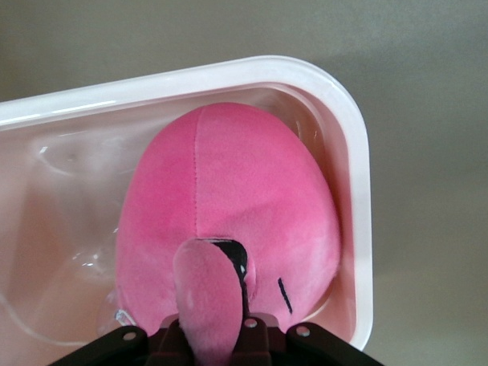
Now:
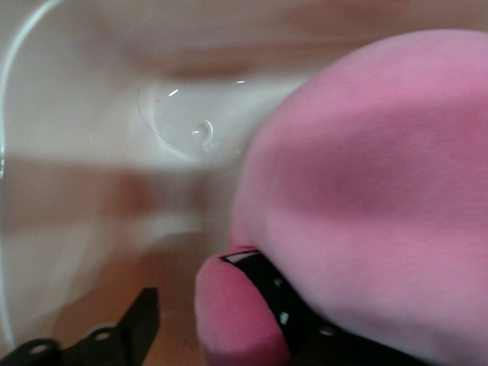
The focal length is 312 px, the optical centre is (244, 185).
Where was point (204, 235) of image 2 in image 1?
[90, 214]
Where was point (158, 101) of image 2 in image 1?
[39, 145]
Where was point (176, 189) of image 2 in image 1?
[66, 191]
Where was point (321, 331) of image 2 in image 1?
on the gripper
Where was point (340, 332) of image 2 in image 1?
on the gripper
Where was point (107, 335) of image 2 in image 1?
on the gripper
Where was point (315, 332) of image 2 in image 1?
on the gripper
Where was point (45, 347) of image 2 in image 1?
on the gripper
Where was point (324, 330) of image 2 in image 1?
on the gripper
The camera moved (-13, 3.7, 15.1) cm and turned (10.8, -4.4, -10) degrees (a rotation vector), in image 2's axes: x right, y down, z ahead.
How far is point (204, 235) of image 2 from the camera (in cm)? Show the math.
Same point in image 1: (90, 214)
Lens distortion: small
Without the rotation = (90, 214) rotated by (-10.8, 4.4, 10) degrees = (107, 247)
Shift in x = 107 - 204 = -97 px
Pixels from centre = 107 - 244 = -137 px
Depth = (focal length · move right - pixels from centre · move ahead) / shift = (312 · (-13) - (-137) · 15.1) / (-97) = (-4056 - (-2068.7)) / (-97) = -1987.3 / (-97) = 20.5 cm
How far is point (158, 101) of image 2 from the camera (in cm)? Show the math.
Same point in image 1: (39, 145)
Lens distortion: small
Without the rotation = (39, 145) rotated by (-10.8, 4.4, 10) degrees = (79, 173)
Shift in x = 79 - 158 = -79 px
Pixels from centre = 79 - 244 = -165 px
Depth = (focal length · move right - pixels from centre · move ahead) / shift = (312 · (-13) - (-165) · 15.1) / (-79) = (-4056 - (-2491.5)) / (-79) = -1564.5 / (-79) = 19.8 cm
